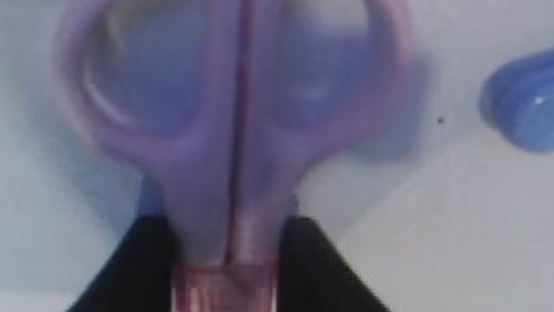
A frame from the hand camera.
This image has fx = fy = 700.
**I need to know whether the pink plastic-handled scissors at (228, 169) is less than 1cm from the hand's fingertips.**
no

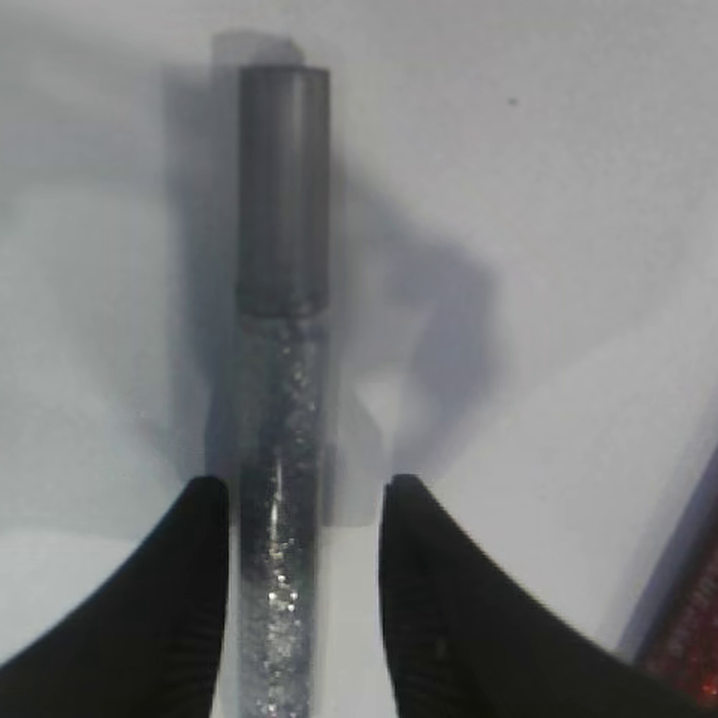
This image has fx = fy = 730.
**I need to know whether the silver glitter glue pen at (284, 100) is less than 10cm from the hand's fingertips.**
yes

